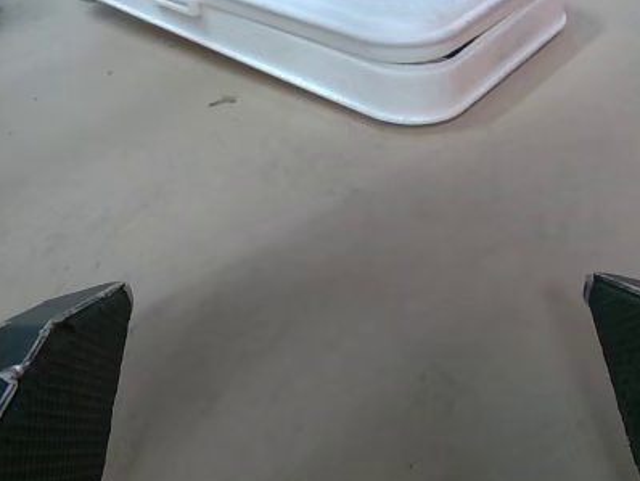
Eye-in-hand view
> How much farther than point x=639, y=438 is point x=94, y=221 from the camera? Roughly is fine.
7 cm.
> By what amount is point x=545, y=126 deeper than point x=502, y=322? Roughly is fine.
5 cm.
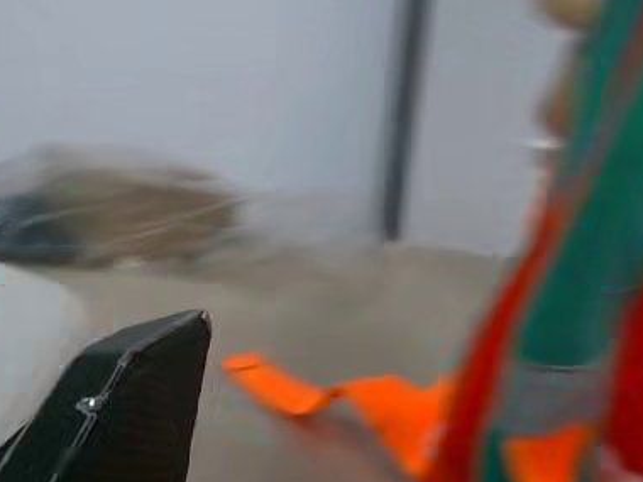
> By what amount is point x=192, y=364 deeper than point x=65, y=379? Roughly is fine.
2 cm.
